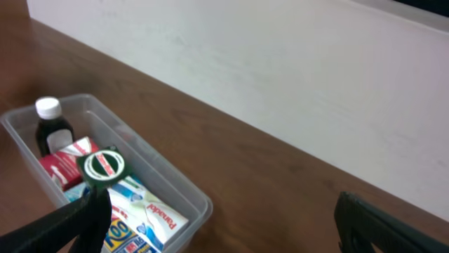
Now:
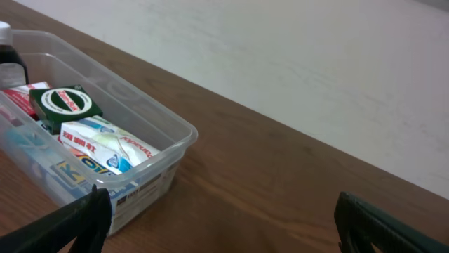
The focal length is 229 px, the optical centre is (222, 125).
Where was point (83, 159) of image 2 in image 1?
[118, 223]
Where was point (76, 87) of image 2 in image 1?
[111, 148]
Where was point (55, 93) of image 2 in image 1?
[94, 157]
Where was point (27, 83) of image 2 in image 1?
[73, 141]
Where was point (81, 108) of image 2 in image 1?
[115, 171]
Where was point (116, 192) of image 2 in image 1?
out of view
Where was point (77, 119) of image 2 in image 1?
[112, 183]
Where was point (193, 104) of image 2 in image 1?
[216, 137]
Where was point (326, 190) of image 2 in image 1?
hidden
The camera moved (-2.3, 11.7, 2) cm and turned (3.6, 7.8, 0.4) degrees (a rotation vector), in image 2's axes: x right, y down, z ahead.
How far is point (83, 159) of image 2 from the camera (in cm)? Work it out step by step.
Same point in image 1: (118, 223)
Lens distortion: small
Corrected for the turn = (118, 223) rotated by (-3.6, -7.8, -0.4) degrees = (74, 250)
Shift in y = 250 - 159 = 91 px
Pixels from centre = 250 - 125 = 125 px
Depth = (focal length · move down - pixels from centre · move ahead) / shift = (229 · 11.7 - 125 · 2) / 91 = (2679.3 - 250) / 91 = 2429.3 / 91 = 26.7 cm
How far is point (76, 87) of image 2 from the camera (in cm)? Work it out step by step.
Same point in image 1: (111, 148)
Lens distortion: small
Corrected for the turn = (111, 148) rotated by (-3.6, -7.8, -0.4) degrees = (68, 166)
Shift in y = 166 - 87 = 79 px
Pixels from centre = 166 - 125 = 41 px
Depth = (focal length · move down - pixels from centre · move ahead) / shift = (229 · 11.7 - 41 · 2) / 79 = (2679.3 - 82) / 79 = 2597.3 / 79 = 32.9 cm
